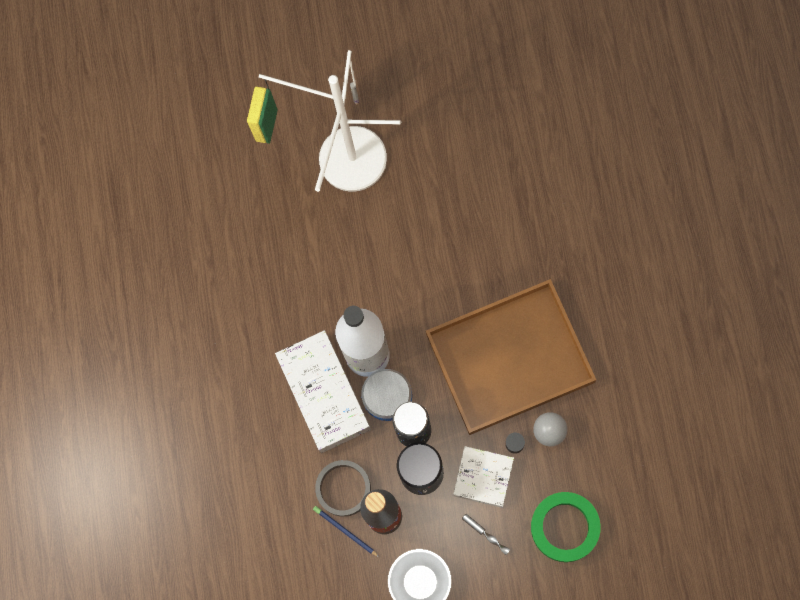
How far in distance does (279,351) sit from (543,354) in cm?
45.0

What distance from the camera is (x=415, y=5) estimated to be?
2.677 metres

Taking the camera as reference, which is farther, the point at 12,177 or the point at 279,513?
the point at 12,177

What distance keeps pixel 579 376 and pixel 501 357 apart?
0.136 m

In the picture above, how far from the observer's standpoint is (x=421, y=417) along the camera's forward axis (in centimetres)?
236.0

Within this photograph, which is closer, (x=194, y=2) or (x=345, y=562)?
(x=345, y=562)

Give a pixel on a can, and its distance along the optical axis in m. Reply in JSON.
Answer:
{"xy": [420, 468], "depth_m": 2.365}

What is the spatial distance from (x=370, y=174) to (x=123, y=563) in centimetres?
79.1

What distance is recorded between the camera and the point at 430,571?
2.430m

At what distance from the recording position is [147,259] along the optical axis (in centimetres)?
258.8

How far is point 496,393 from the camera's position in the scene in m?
2.496

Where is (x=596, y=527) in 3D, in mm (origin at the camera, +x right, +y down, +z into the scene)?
(323, 374, 2413)

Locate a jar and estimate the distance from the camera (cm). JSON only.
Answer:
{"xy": [412, 423], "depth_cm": 235.8}

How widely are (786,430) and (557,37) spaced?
2.638ft

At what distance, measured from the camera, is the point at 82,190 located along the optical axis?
8.611 feet

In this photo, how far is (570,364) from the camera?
2501 mm

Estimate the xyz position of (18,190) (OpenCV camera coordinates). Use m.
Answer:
(-0.684, -0.196, 2.631)

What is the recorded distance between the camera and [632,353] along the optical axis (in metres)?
2.503
